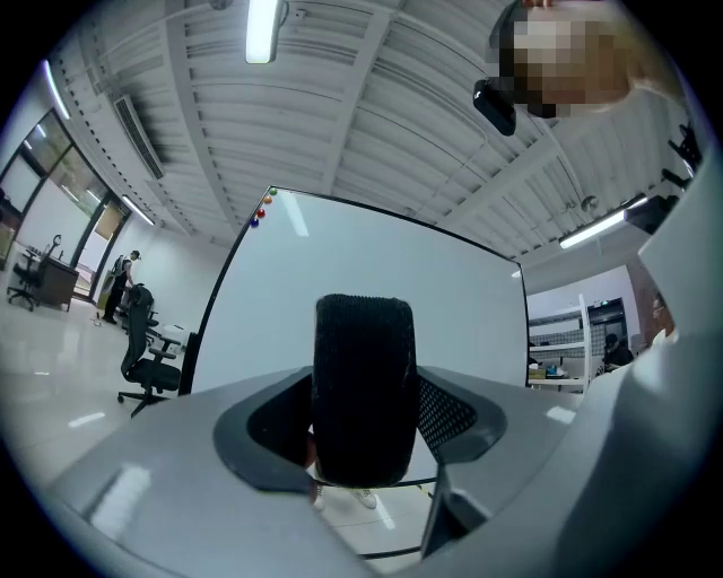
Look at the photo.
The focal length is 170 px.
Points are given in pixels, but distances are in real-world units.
point (410, 155)–point (389, 272) distance ... 1575 millimeters
closest to lens, the eraser or point (510, 246) ... The eraser
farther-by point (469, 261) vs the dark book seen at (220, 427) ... Not in this picture
